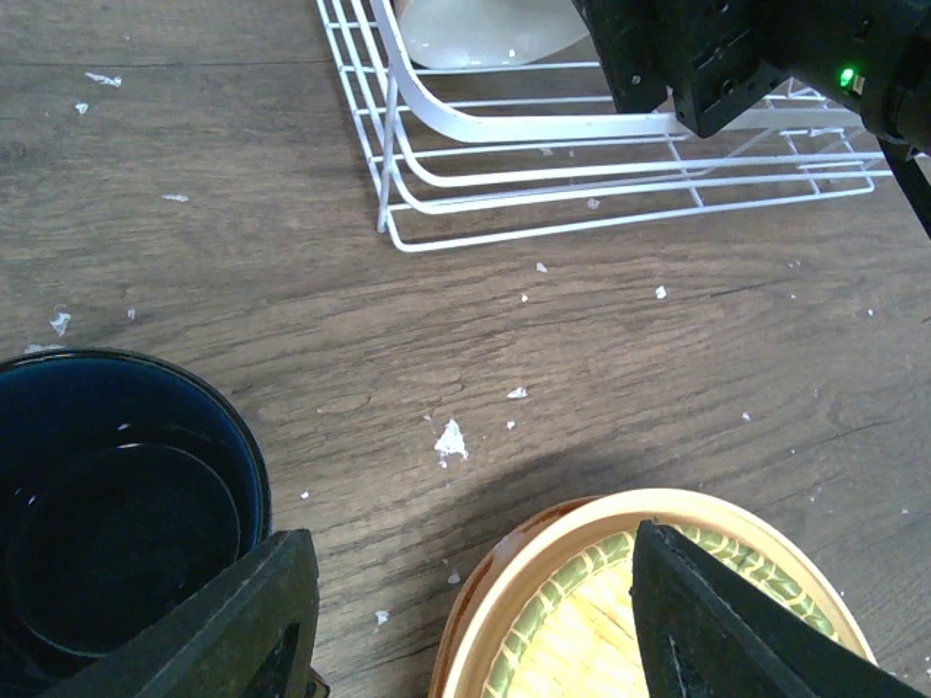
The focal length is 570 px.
1. Determine the lateral and vertical displacement of the end effector required to align it with the dish rack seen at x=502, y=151 in the gripper frame.
1) 2 cm to the right, 4 cm up 2) 2 cm to the right, 4 cm down
1
2. After a 10 cm push forward along its pointing axis, is the end effector still shy of the dish rack?
1) No 2) Yes
2
3. How far the fingers are from the dark blue cup?
1) 36 cm 2) 17 cm
2
